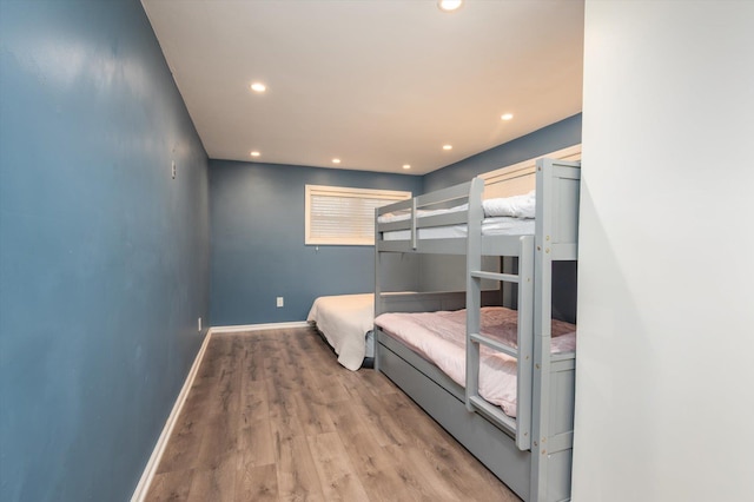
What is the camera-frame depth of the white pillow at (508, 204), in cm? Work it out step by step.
Edge pixels: (482, 205), (535, 205)
True size across the view ≈ 24.8 cm
Size in pixels = 535 - 482 = 53 px
Focal length ≈ 350 px
Distance = focal length × true size / size in pixels = 350 × 24.8 / 53 = 163.8 cm
